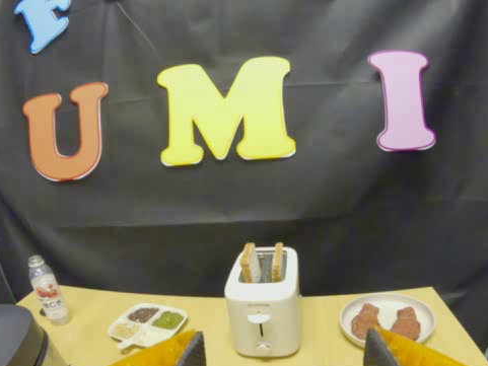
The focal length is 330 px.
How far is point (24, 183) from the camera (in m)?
0.772
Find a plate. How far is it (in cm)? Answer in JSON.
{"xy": [390, 302], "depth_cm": 67.4}
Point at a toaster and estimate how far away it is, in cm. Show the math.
Position in the image: (260, 300)
Endpoints: (227, 304), (298, 301)
Size in the image = sqrt((298 - 227)**2 + (304 - 301)**2) = 71 px
True size ~ 11.8 cm
Distance = focal length * true size / size in the image = 330 * 11.8 / 71 = 54.8 cm
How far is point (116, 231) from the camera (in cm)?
85.0
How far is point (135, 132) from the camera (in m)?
0.807
